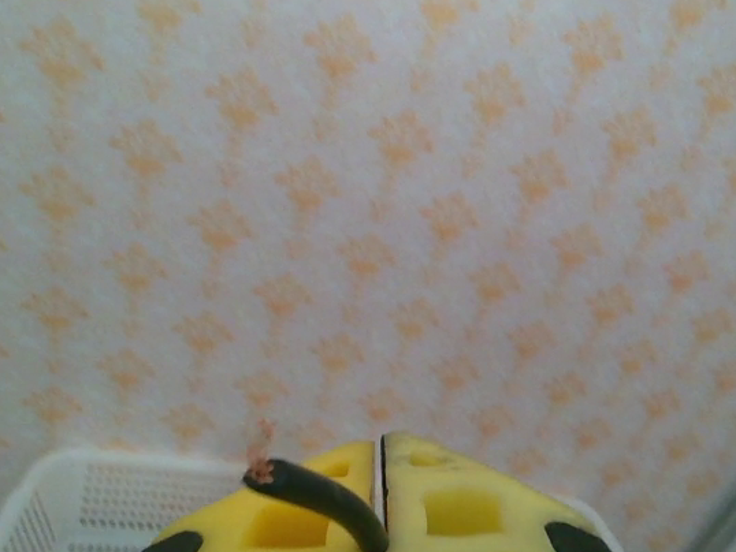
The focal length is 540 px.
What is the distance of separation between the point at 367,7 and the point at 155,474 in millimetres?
548

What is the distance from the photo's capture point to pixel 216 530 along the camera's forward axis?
0.064 meters

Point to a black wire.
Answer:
[323,499]

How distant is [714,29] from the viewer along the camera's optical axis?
0.466 meters

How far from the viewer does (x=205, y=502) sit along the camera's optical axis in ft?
2.136

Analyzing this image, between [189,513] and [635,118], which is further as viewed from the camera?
[189,513]

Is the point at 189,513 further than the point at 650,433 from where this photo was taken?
No

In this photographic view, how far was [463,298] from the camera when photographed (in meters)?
0.576

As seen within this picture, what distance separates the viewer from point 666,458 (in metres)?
0.735

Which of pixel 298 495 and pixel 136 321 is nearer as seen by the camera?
pixel 298 495

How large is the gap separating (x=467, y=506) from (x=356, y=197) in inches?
17.77

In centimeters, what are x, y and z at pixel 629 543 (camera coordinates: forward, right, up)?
(82.0, 40.4, -41.2)

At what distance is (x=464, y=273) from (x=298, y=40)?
0.910ft

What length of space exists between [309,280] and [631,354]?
1.303 ft

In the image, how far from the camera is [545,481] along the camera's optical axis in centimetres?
73.3

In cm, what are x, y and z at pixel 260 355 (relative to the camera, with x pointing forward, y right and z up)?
(58.6, -11.5, -8.6)

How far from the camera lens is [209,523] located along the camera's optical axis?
0.213ft

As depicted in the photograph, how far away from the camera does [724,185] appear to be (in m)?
0.541
